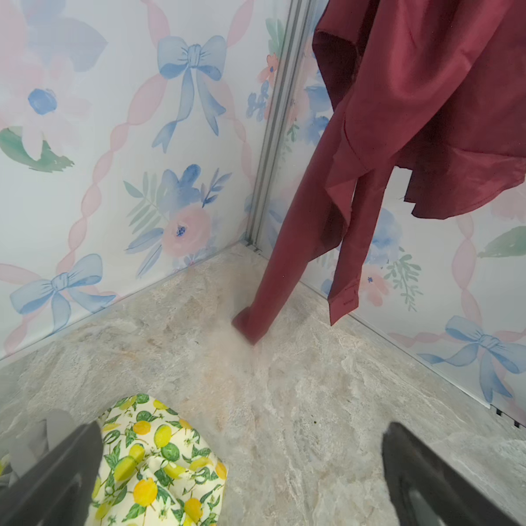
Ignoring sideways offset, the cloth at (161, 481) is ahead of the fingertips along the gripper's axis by 13 centimeters.
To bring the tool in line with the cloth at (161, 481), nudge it left.
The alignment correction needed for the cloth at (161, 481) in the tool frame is 9 centimeters left and 25 centimeters down.
